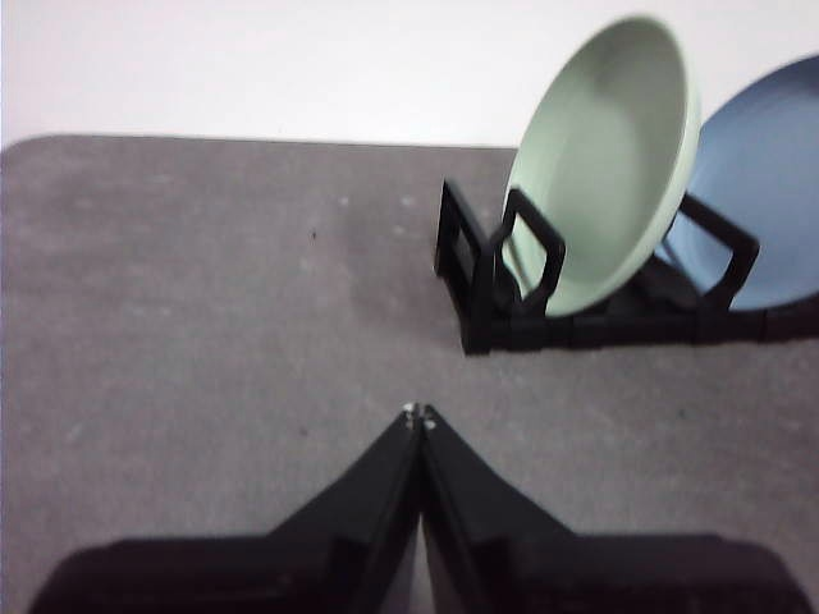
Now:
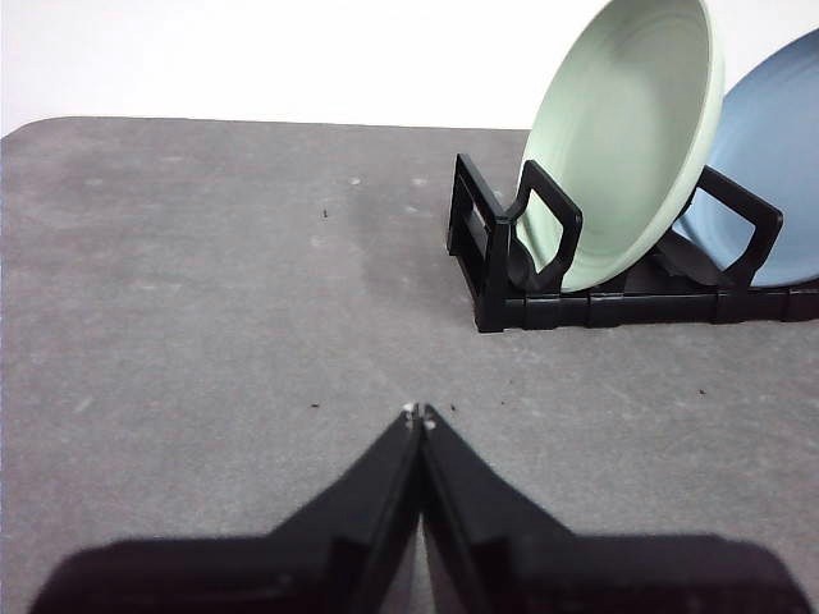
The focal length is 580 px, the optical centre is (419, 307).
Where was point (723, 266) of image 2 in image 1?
[703, 290]
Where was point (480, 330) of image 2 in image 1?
[466, 353]
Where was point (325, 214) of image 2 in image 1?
[314, 235]
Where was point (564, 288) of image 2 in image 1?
[549, 312]
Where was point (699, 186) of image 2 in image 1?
[680, 212]
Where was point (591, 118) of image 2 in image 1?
[574, 145]
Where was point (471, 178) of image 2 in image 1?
[457, 205]
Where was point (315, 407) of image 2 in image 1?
[304, 433]
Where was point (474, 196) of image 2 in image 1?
[460, 221]
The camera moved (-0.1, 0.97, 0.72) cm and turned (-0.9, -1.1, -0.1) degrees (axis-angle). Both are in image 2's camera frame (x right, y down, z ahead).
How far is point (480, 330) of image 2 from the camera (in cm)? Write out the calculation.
Same point in image 1: (466, 353)
Lens distortion: small
Without the rotation = (466, 353) rotated by (0.9, 1.1, 0.1) degrees = (477, 344)
Disparity in y = 344 − 330 = 14 px
Pixels from centre = 344 − 307 = 37 px
Depth = (focal length × move down − pixels from centre × move ahead) ÷ disparity = (580 × 0.97 − 37 × 0.72) ÷ 14 = (562.6 − 26.64) ÷ 14 = 535.96 ÷ 14 = 38.3 cm
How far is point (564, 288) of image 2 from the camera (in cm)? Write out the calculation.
Same point in image 1: (549, 312)
Lens distortion: small
Without the rotation = (549, 312) rotated by (0.9, 1.1, 0.1) degrees = (561, 303)
Disparity in y = 303 − 288 = 15 px
Pixels from centre = 303 − 307 = -4 px
Depth = (focal length × move down − pixels from centre × move ahead) ÷ disparity = (580 × 0.97 − (-4) × 0.72) ÷ 15 = (562.6 − (-2.88)) ÷ 15 = 565.48 ÷ 15 = 37.7 cm
